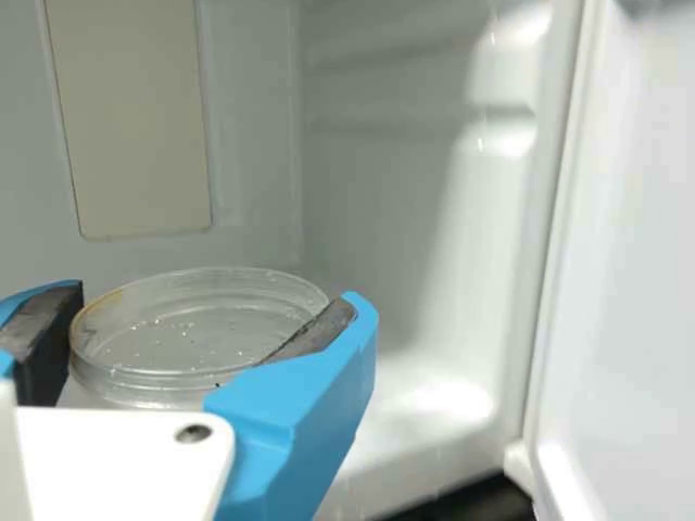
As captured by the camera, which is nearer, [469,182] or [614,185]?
[614,185]

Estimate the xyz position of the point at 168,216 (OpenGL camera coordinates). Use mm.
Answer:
(-147, 36, -405)

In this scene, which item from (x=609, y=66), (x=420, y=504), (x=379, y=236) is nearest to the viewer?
(x=609, y=66)

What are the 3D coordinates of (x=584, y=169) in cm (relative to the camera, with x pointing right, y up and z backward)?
(9.7, 3.7, -20.1)

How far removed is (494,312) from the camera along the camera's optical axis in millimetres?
243

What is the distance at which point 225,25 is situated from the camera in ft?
1.245

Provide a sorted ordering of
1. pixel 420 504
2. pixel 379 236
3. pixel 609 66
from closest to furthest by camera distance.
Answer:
1. pixel 609 66
2. pixel 420 504
3. pixel 379 236

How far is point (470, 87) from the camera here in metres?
0.243

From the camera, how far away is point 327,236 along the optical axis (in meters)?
0.410

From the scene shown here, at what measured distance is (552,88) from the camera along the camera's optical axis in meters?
0.208

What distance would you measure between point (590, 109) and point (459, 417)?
0.154m

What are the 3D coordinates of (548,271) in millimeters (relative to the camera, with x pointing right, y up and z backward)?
(94, -6, -230)

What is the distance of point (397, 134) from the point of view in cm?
30.5

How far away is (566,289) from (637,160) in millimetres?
61

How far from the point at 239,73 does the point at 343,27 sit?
9.6 centimetres

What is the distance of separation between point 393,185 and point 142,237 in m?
0.219

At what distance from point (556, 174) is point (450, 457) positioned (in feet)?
0.472

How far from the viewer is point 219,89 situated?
0.390 m

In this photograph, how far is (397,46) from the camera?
0.968ft

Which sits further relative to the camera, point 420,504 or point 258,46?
point 258,46

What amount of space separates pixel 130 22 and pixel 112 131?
0.263ft

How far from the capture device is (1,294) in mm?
381

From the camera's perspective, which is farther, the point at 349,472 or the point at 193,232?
the point at 193,232
